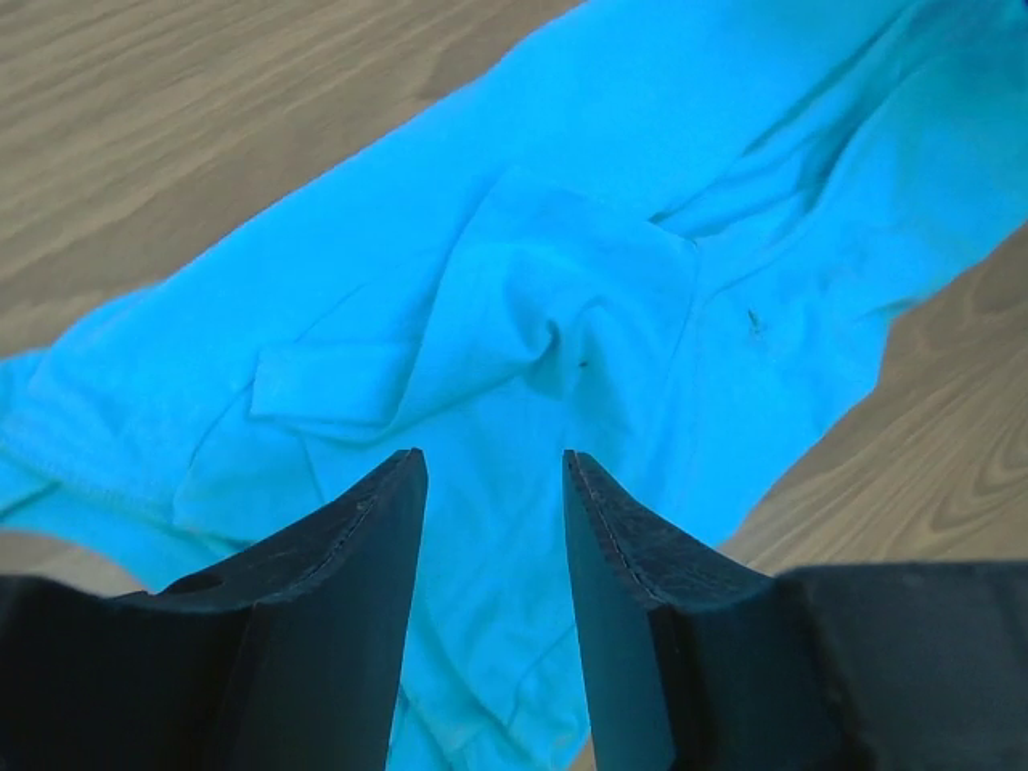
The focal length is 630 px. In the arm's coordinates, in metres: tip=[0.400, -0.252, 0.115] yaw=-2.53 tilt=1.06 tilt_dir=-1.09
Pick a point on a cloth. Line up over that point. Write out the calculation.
Cloth: at (640, 252)
Going straight down, the gripper lands at: (453, 473)
Error right in the image ≈ 0.067 m
Error up in the image ≈ 0.081 m
Image right, in the arm's axes = (cos(yaw), sin(yaw)) = (cos(-2.53), sin(-2.53)) = (-0.819, -0.574)
Image up, in the arm's axes = (-sin(yaw), cos(yaw)) = (0.574, -0.819)
Move = error right * image right + error up * image up = 0.067 * (-0.819, -0.574) + 0.081 * (0.574, -0.819) = (-0.008, -0.105) m
New position = tip + move = (0.400, -0.252) + (-0.008, -0.105) = (0.392, -0.357) m
Length of the move = sqrt((-0.008)^2 + (-0.105)^2) = 0.105 m
Lined up to begin with (within 0.02 m)? 0.105 >= 0.02, so no
